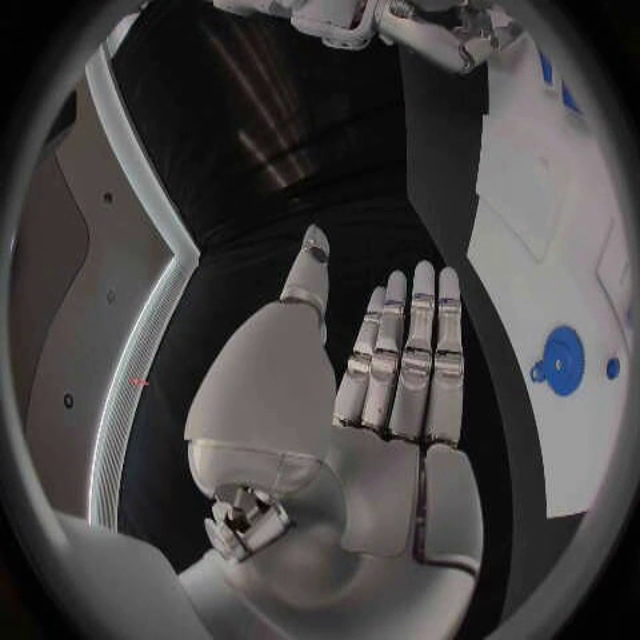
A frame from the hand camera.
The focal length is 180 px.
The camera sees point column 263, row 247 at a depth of 1222 mm.
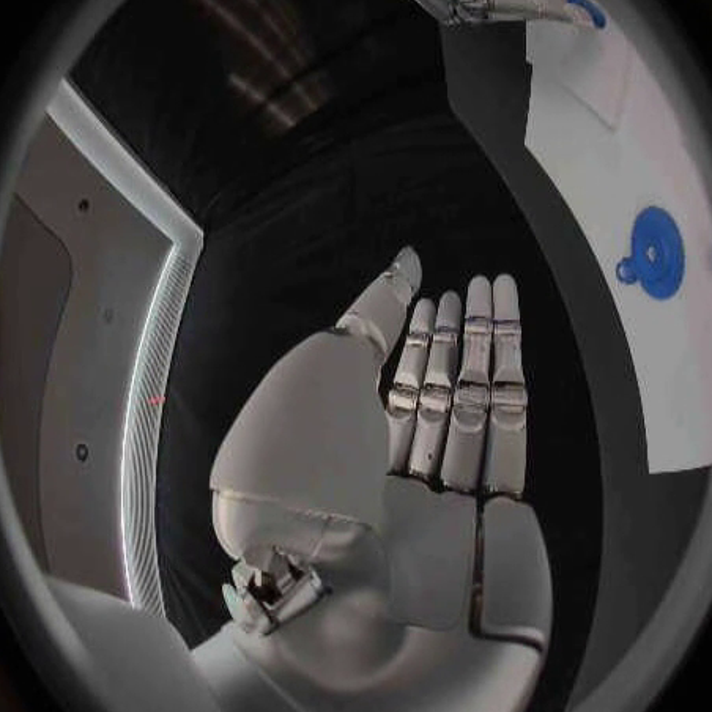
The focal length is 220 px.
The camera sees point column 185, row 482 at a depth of 835 mm.
